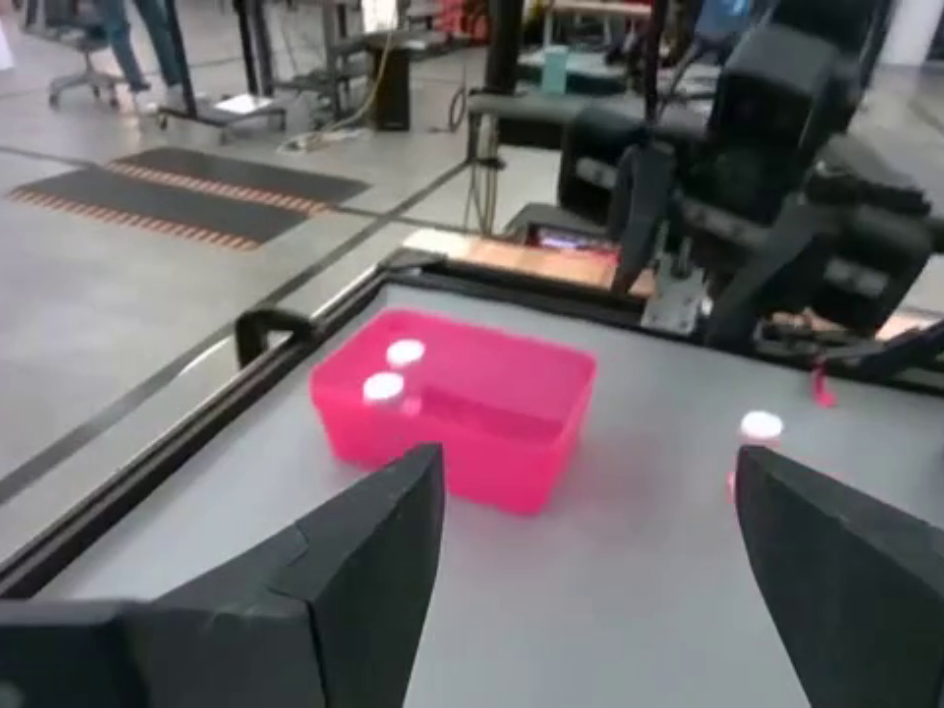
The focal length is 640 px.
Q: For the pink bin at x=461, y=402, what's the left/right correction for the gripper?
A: Left by 7.3 centimeters
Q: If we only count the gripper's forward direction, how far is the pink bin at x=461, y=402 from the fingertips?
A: 39.3 centimeters
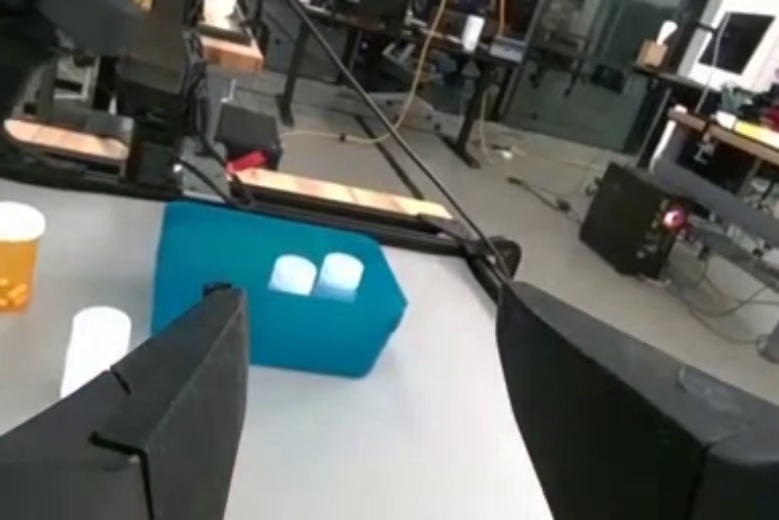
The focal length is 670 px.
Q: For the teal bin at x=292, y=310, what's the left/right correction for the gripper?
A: Left by 3.8 centimeters
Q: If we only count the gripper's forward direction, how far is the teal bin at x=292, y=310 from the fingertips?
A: 33.2 centimeters
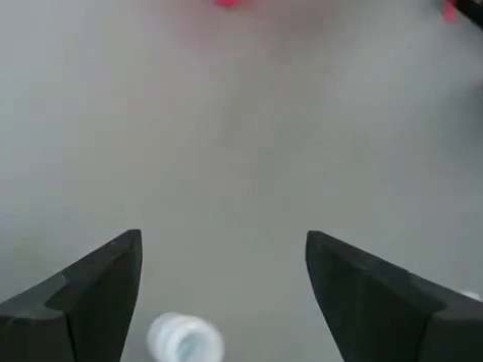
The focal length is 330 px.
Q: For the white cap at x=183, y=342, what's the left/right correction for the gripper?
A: Left by 1.8 centimeters
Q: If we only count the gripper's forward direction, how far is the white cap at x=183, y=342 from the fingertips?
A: 6.9 centimeters
